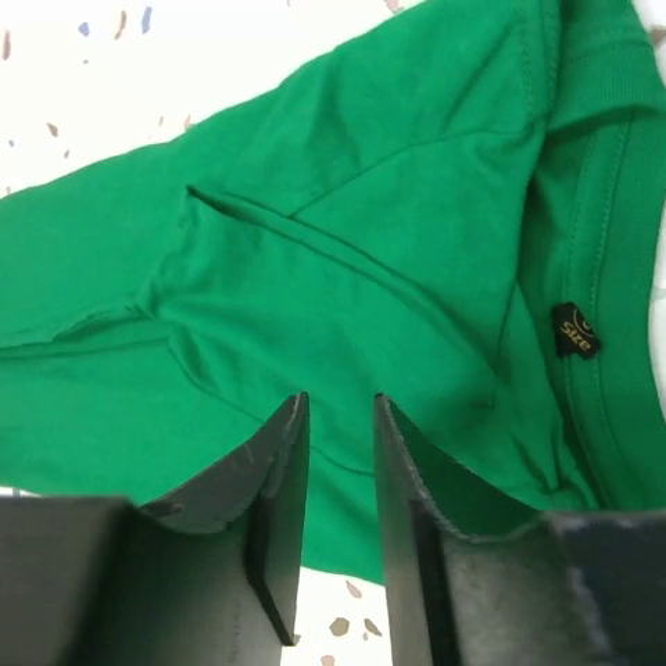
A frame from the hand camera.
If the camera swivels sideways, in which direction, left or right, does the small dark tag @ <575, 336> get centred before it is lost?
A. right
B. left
A

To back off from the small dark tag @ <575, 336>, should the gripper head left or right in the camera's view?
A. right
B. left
B

